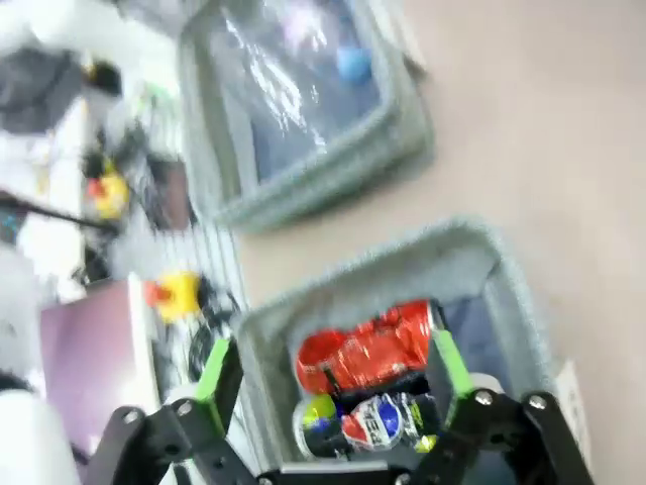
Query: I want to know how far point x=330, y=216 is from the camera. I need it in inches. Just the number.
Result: 14.0
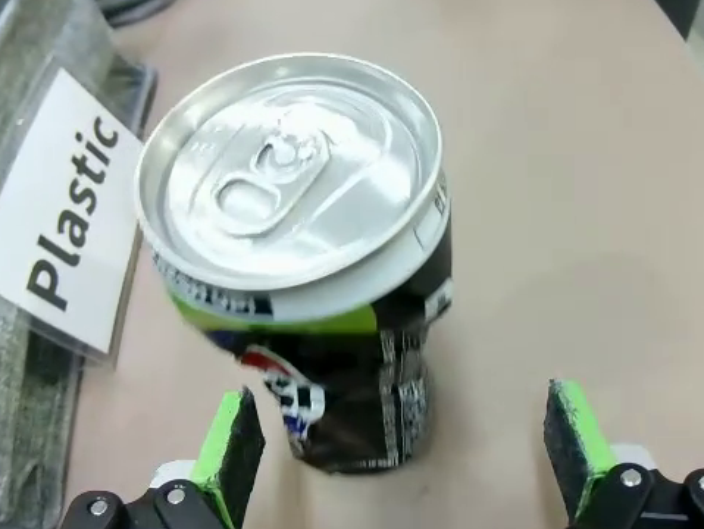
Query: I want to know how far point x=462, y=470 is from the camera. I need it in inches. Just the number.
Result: 7.2
